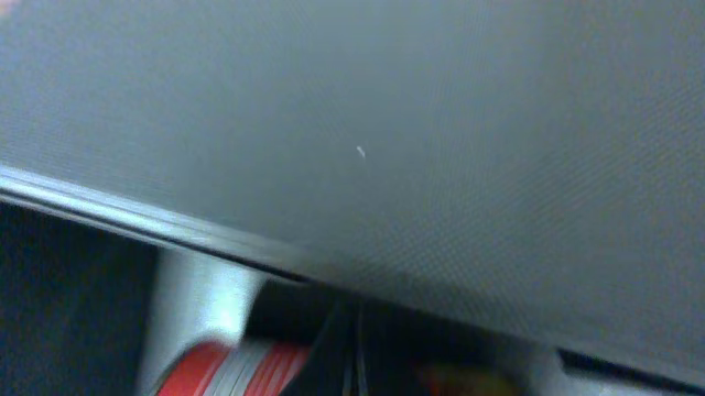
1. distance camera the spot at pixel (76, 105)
About 6.6 cm.
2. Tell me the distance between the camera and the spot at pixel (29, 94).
About 6.7 cm.
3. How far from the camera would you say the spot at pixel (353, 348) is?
About 7.1 cm.
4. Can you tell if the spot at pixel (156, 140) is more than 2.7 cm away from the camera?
Yep.
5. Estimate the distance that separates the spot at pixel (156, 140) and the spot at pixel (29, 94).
About 2.7 cm.
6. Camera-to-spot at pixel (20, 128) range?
About 6.5 cm.
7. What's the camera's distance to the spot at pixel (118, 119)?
About 6.6 cm.
